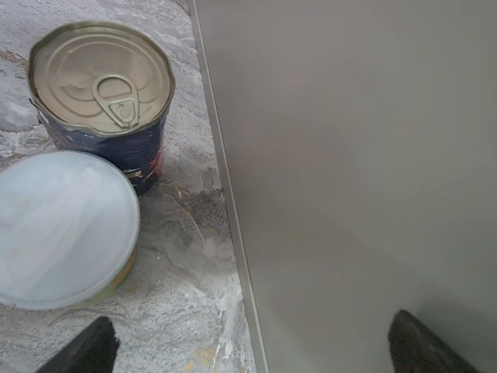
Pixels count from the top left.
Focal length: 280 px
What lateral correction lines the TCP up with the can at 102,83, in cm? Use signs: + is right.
-8.1
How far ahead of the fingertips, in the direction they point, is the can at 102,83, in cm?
10.0
